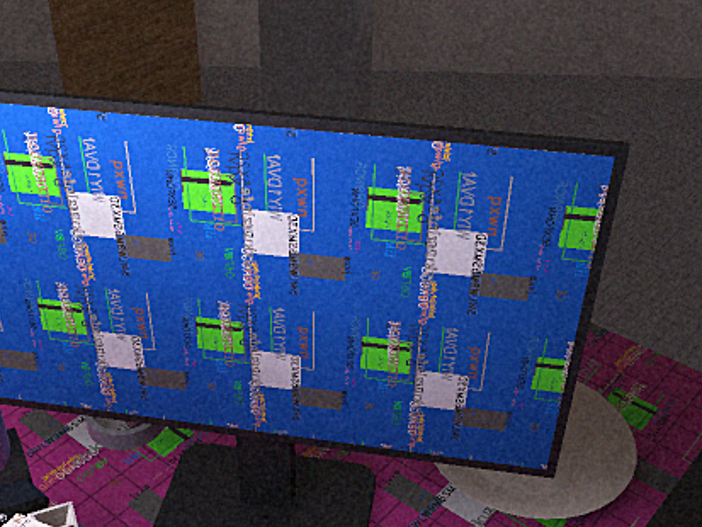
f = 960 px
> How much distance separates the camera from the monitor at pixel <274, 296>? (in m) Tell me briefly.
The estimated depth of the monitor at pixel <274, 296> from the camera is 0.819 m.
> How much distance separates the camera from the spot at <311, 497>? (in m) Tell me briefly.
The estimated depth of the spot at <311, 497> from the camera is 1.009 m.
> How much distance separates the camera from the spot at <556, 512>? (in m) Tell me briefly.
The estimated depth of the spot at <556, 512> from the camera is 0.988 m.
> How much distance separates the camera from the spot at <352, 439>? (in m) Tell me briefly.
The estimated depth of the spot at <352, 439> from the camera is 0.905 m.
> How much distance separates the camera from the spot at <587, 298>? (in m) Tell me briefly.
The estimated depth of the spot at <587, 298> from the camera is 0.771 m.
